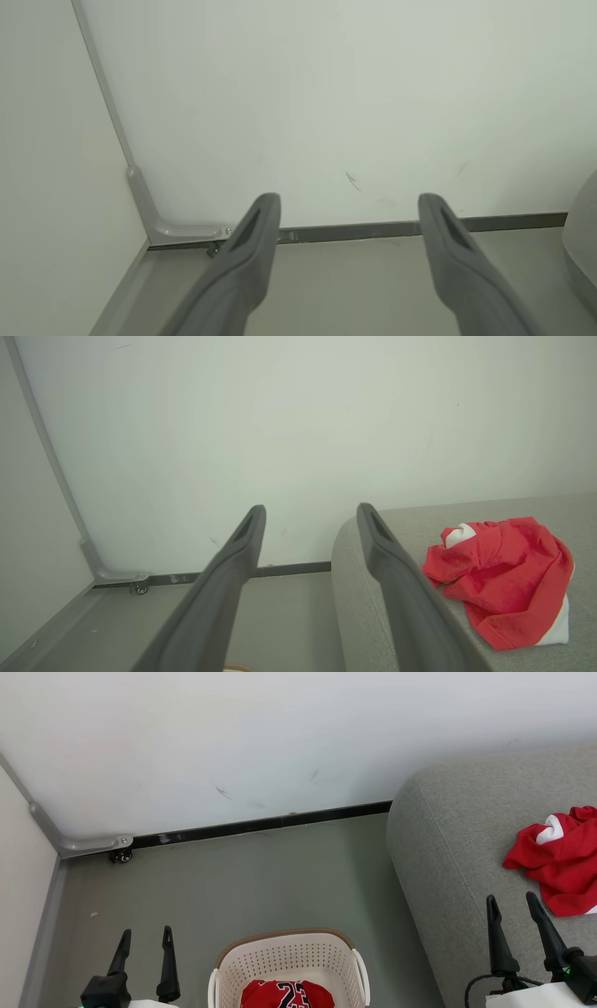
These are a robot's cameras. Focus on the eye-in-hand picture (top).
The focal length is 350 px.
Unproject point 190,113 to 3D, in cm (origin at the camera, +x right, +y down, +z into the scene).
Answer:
(-23.1, -11.9, 81.3)

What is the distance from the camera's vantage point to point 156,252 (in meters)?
0.950

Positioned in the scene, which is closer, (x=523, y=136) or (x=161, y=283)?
(x=523, y=136)

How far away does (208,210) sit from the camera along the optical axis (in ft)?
3.025

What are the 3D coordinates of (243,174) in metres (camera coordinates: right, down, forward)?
(-0.130, 0.016, 0.869)

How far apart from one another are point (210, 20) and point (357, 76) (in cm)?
31.2

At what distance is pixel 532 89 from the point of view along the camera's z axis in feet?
2.301

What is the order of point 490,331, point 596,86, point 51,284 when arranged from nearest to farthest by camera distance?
point 490,331 → point 51,284 → point 596,86

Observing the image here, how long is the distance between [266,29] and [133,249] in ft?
1.837

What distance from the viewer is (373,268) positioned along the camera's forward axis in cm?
82.0

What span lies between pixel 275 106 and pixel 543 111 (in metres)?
0.616

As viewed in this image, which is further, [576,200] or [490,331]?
[576,200]

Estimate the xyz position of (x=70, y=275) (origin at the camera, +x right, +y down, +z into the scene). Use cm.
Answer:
(-38.2, 18.3, 63.4)

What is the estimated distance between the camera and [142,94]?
2.638 ft

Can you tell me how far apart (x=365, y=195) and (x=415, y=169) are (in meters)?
0.141

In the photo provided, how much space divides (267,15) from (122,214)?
20.59 inches

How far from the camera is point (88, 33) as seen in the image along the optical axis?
0.750 metres

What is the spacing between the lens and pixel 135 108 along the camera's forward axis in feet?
2.688

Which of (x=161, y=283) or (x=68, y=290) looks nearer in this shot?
(x=68, y=290)

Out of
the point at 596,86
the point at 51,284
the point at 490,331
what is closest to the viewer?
the point at 490,331

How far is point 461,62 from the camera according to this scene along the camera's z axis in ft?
2.288

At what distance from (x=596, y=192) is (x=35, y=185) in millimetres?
957

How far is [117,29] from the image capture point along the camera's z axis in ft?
2.469
